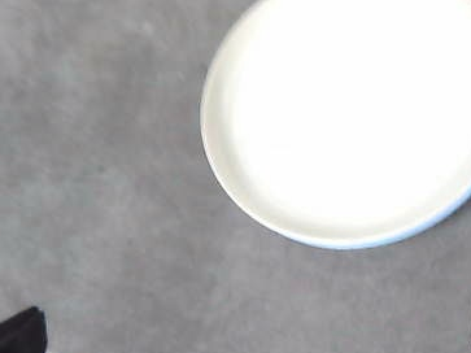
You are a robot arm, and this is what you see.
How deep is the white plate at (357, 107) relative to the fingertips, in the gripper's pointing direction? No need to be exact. 0.29 m
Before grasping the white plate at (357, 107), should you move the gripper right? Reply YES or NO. YES
